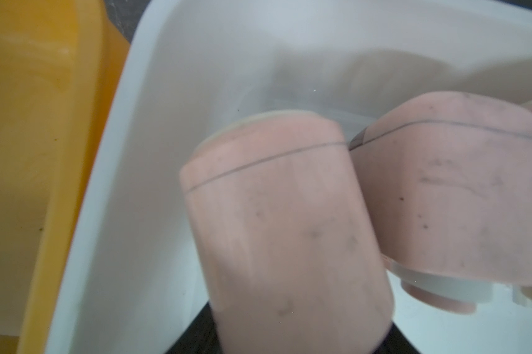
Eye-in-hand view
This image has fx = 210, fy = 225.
- finger-to-white storage box at 338,50 gap (centimeters): 11.3
